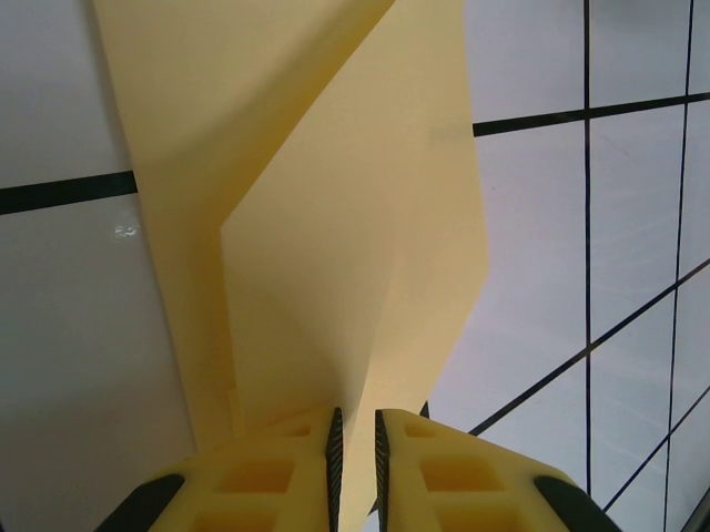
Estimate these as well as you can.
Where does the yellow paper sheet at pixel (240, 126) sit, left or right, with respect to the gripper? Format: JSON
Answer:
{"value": "left"}
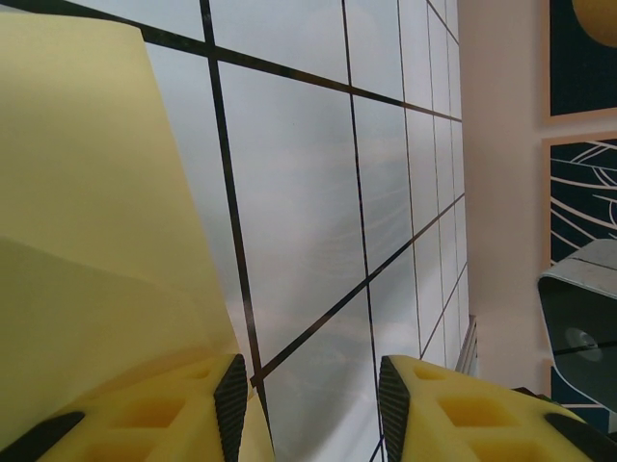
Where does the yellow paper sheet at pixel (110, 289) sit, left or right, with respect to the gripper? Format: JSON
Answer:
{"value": "left"}
